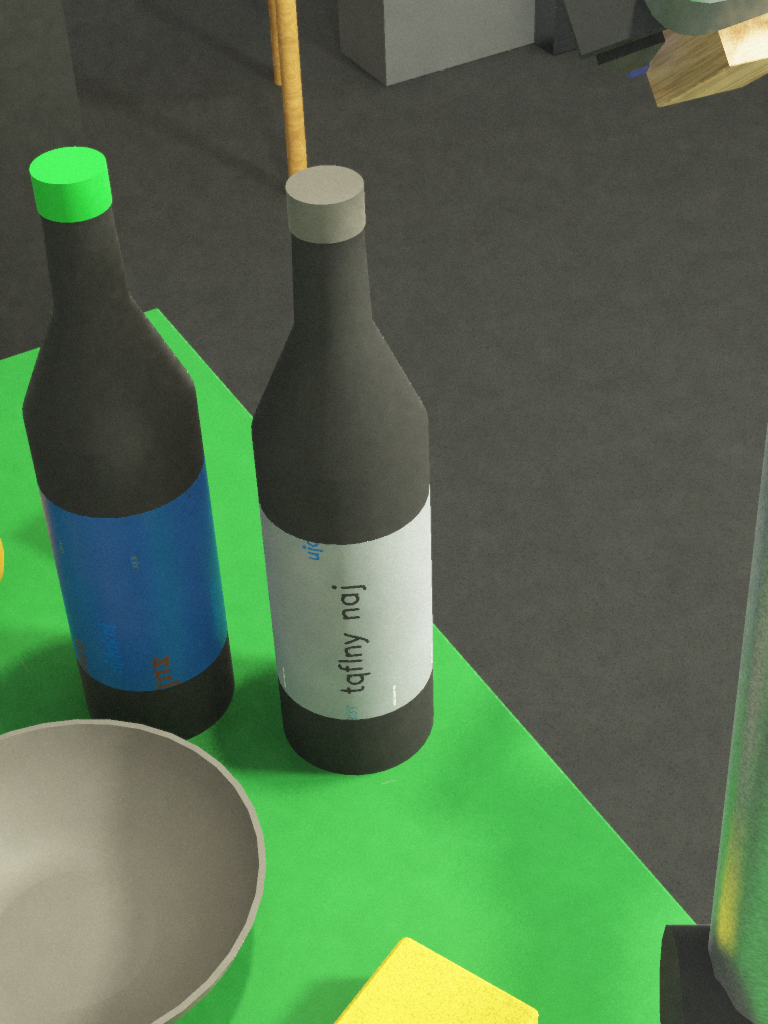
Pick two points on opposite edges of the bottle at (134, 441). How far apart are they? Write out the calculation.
Actual span ~ 7.3 cm
Edge pixels: (32, 456), (200, 432)
Apparent span = sqrt((200 - 32)**2 + (456 - 432)**2) = 170 px
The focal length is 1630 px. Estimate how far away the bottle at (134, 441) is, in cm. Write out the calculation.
Depth = focal length * actual span / apparent span = 1630 * 7.3 / 170 = 70.0 cm
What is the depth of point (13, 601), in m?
0.893
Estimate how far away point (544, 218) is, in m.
2.352
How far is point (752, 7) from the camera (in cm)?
51.8
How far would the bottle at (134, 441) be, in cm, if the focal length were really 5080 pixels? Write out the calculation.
Depth = focal length * actual span / apparent span = 5080 * 7.3 / 170 = 218.1 cm
